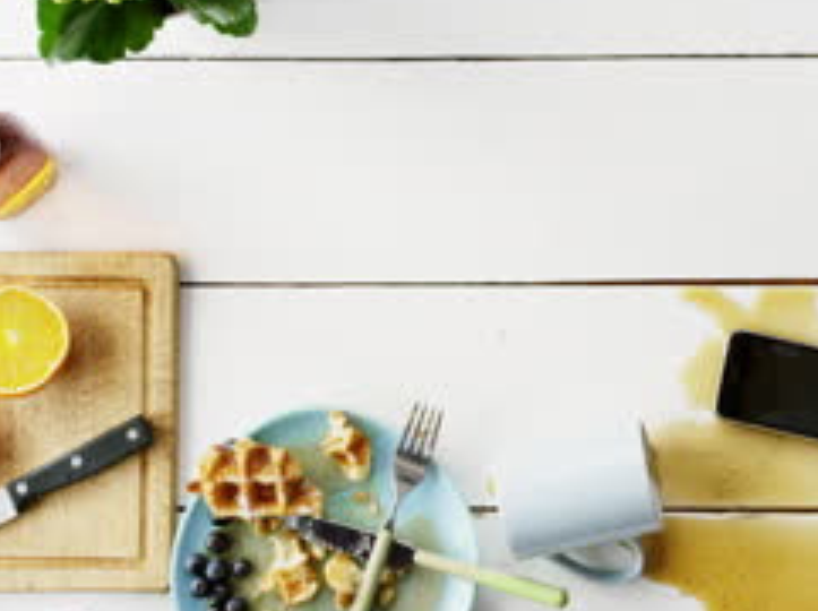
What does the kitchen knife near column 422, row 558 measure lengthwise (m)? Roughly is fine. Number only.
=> 0.2
